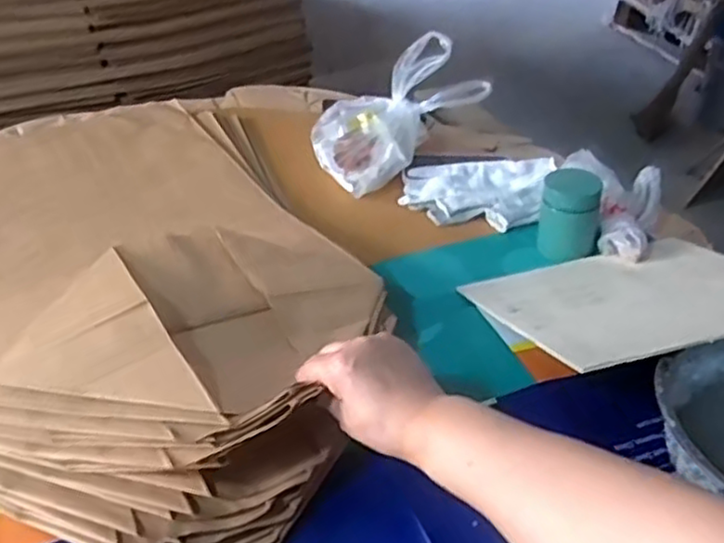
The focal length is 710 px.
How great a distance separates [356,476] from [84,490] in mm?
205

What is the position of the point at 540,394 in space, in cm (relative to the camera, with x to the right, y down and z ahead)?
(16.3, 11.2, 66.0)

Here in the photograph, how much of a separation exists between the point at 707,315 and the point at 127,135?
786 millimetres

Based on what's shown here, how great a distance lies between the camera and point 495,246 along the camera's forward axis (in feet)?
2.789

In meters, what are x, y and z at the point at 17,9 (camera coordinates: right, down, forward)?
(-0.582, -0.443, 1.184)

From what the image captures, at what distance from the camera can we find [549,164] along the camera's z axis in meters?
0.974

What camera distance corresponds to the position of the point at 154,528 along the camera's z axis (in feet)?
1.648

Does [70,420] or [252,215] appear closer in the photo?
[70,420]

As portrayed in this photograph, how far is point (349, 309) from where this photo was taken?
0.656m

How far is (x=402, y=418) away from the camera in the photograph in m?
0.470

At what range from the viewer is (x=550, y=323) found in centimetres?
65.7

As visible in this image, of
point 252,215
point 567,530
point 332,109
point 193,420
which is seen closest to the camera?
point 567,530

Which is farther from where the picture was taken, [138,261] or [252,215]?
[252,215]

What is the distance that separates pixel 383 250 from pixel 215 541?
17.93 inches

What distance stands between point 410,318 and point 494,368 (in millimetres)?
108

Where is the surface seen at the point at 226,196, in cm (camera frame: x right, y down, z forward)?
(-17.1, -9.6, 89.9)

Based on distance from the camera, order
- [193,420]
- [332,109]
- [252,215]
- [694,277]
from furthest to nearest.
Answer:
[332,109] → [252,215] → [694,277] → [193,420]

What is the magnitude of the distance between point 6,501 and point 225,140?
628mm

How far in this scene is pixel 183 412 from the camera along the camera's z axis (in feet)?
1.648

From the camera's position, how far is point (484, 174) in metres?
0.952

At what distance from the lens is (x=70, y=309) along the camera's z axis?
0.584 m

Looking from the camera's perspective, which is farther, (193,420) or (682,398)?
(682,398)

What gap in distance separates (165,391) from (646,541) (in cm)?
33.0
